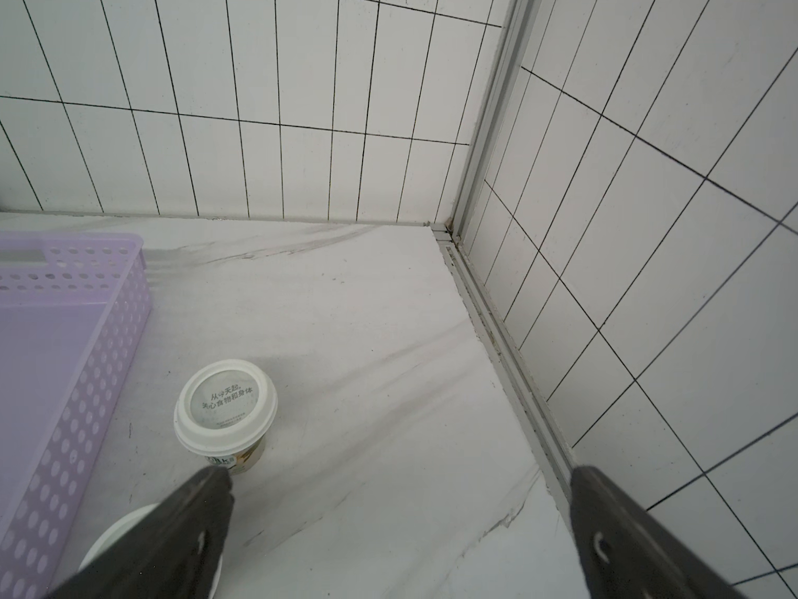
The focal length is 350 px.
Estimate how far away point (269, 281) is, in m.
0.475
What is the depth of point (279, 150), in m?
0.550
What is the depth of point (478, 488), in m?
0.332
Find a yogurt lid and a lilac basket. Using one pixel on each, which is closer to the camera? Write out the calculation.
Yogurt lid: at (227, 405), depth ≈ 27.7 cm
Lilac basket: at (28, 307), depth ≈ 38.0 cm
Depths: 27.7 < 38.0
Closer to the camera: yogurt lid
